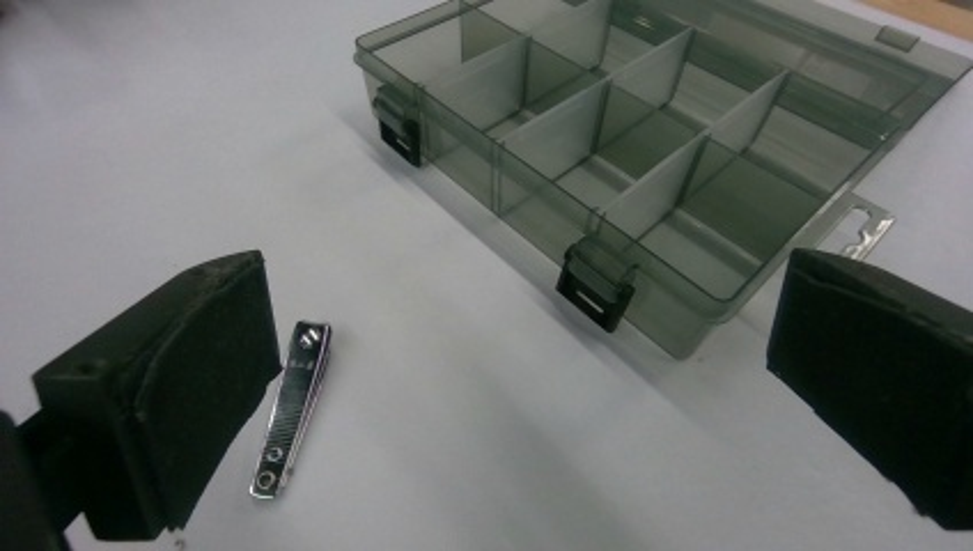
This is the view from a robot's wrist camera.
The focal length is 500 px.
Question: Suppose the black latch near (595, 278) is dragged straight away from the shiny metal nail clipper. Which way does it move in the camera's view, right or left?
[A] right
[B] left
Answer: A

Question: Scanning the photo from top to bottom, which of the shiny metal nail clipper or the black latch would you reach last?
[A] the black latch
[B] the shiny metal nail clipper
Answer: B

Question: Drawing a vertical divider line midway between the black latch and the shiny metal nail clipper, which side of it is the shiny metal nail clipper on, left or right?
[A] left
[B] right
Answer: A

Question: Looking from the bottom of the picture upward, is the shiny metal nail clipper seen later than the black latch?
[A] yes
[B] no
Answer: B

